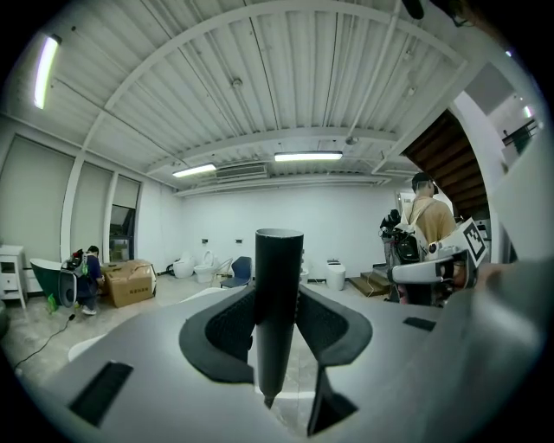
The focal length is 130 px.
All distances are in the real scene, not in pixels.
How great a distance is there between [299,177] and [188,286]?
11.978 feet

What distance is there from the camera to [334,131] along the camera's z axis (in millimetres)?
1658

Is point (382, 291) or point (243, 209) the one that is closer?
point (382, 291)

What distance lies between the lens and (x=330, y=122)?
159.5 centimetres

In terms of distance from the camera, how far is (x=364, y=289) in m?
2.05

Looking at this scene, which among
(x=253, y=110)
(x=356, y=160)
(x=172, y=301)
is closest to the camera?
(x=253, y=110)

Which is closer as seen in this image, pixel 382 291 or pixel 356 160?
pixel 382 291

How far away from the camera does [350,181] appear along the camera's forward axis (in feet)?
9.65

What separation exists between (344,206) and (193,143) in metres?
3.66

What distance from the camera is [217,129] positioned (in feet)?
5.67

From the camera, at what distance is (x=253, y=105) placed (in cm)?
134.8

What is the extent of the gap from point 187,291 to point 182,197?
313.2 centimetres

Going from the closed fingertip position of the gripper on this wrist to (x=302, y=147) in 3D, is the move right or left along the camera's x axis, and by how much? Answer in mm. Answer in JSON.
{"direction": "right", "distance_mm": 543}

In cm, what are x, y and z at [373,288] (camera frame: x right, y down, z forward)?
(192.3, 126.8, 198.8)

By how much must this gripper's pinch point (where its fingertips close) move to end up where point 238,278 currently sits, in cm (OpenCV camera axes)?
(-64.7, 94.3, 208.8)

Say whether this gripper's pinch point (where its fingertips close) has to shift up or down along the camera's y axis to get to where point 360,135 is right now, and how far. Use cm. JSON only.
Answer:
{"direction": "up", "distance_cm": 142.0}

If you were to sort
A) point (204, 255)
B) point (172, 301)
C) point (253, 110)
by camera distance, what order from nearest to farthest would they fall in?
point (253, 110)
point (172, 301)
point (204, 255)

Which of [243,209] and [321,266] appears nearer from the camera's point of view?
[321,266]

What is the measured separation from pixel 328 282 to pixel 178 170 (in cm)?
447.0

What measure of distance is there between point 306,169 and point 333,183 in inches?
31.21

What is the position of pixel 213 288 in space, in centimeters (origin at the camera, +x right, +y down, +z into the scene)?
(-72.7, 78.9, 138.3)

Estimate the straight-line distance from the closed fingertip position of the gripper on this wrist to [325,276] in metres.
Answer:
3.38

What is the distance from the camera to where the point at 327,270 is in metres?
2.69

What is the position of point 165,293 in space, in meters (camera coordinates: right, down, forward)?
(-2.169, 1.422, 1.964)

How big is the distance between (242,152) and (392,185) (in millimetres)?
4119

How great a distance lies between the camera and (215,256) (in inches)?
136.94

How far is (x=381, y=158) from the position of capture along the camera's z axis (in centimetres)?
215.6
